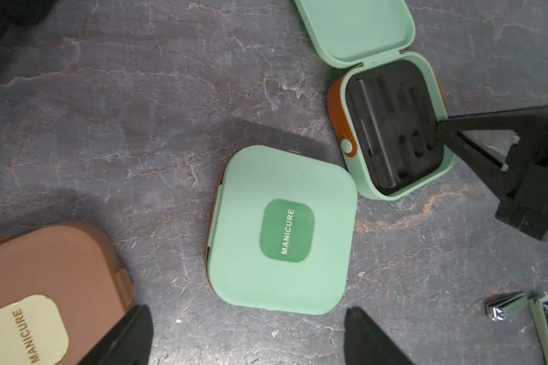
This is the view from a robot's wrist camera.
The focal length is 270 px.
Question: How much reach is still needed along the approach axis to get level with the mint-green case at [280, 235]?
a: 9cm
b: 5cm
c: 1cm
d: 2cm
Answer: a: 9cm

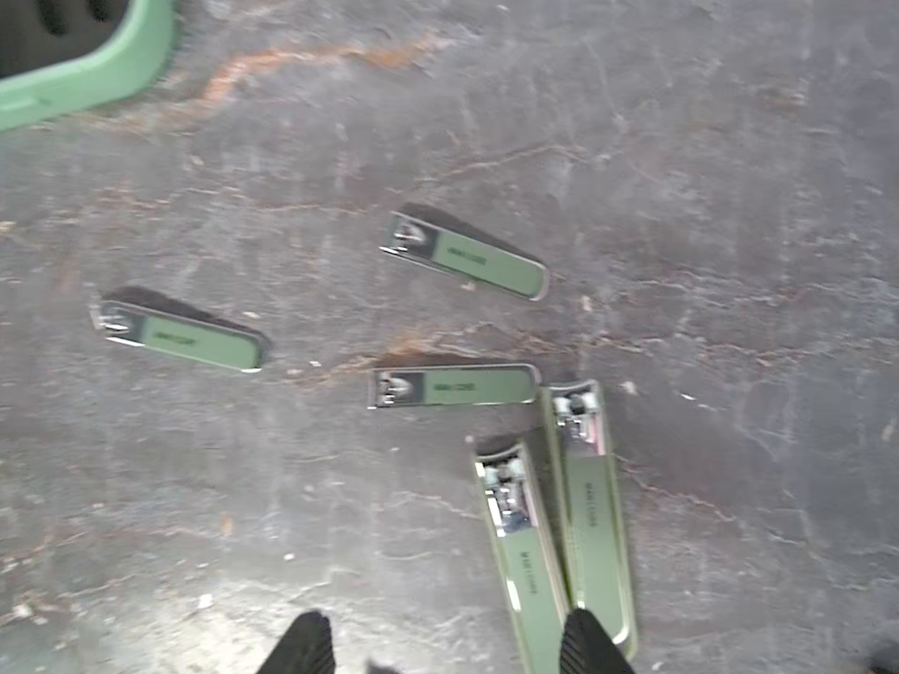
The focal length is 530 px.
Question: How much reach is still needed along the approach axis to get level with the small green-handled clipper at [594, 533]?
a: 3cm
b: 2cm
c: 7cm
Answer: c: 7cm

